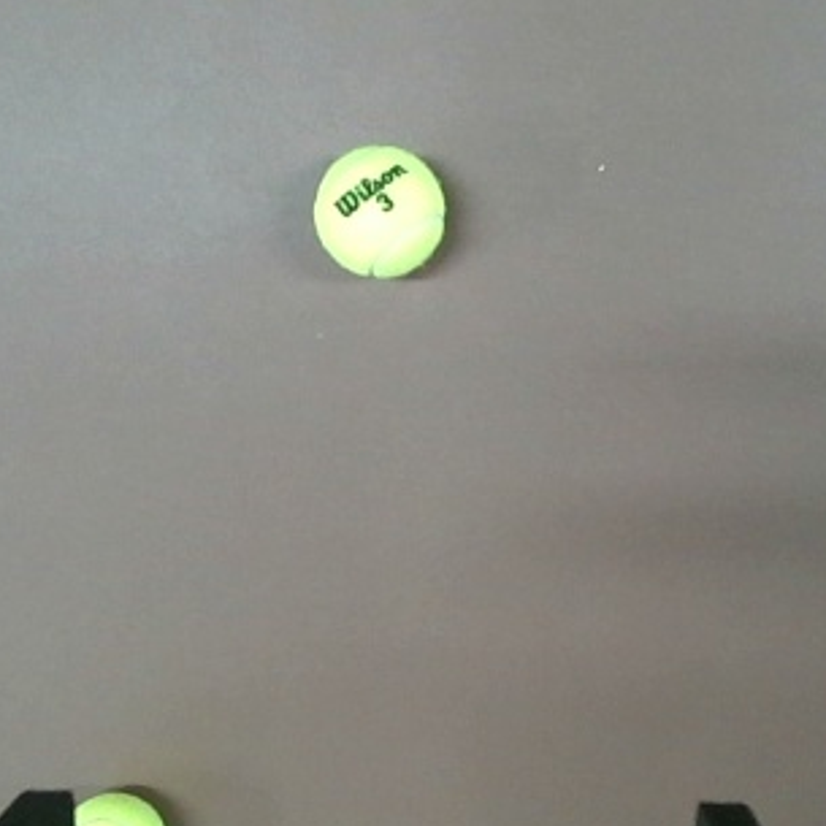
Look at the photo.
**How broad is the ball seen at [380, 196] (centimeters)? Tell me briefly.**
About 7 centimeters across.

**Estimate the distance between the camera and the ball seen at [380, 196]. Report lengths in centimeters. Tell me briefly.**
Around 53 centimeters.

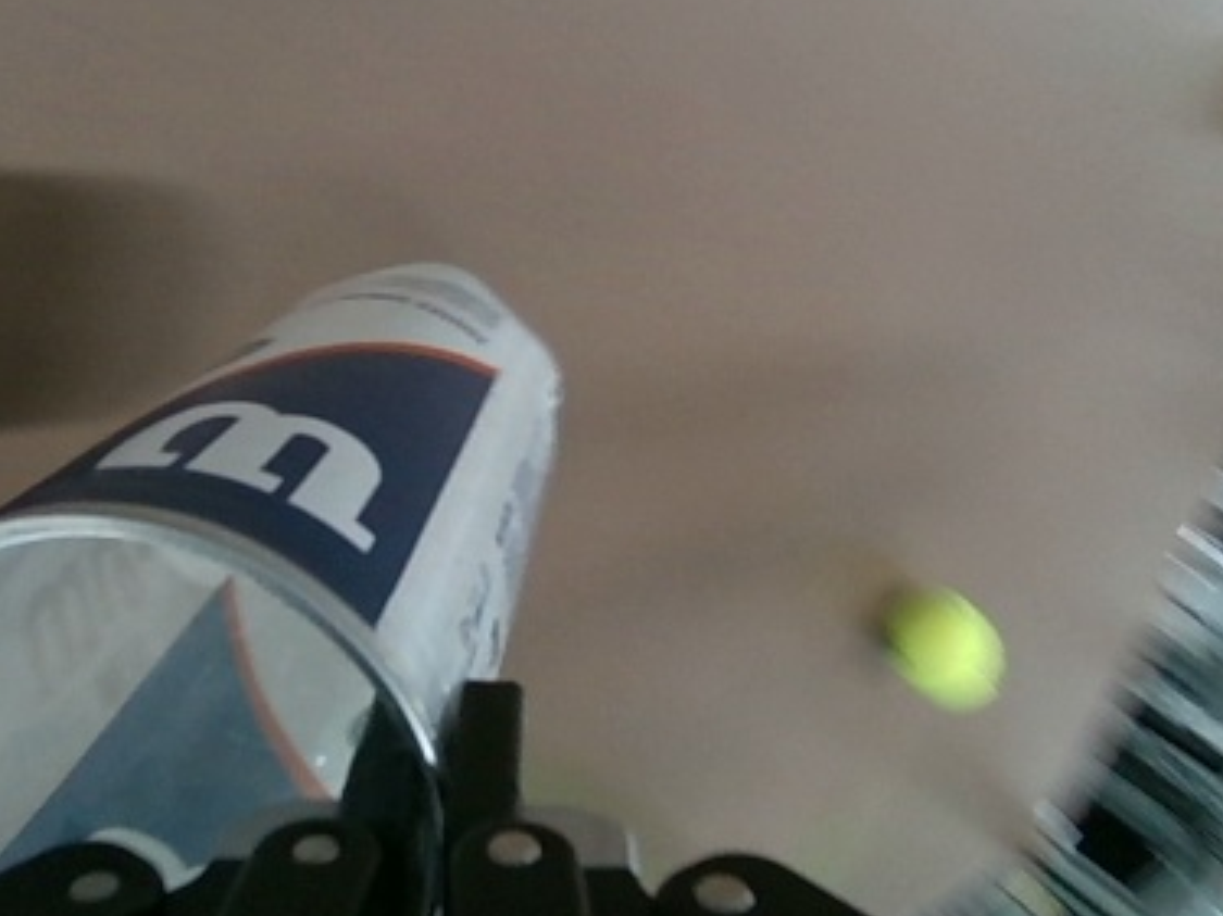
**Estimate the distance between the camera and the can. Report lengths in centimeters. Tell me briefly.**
Around 21 centimeters.

